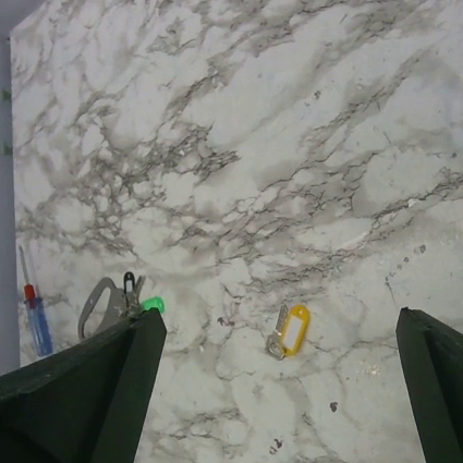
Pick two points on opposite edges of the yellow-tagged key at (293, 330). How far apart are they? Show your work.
Real span ~ 5.1 cm
Edge pixels: (285, 356), (302, 305)
Span in pixels = sqrt((302 - 285)**2 + (356 - 305)**2) = 54 px
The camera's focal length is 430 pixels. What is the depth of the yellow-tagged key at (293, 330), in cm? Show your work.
Depth = focal length * real span / span in pixels = 430 * 5.1 / 54 = 40.6 cm
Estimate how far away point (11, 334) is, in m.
0.80
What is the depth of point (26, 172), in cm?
72.7
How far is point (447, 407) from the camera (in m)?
0.10
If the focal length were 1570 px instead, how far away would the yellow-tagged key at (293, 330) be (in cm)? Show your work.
Depth = focal length * real span / span in pixels = 1570 * 5.1 / 54 = 148.3 cm
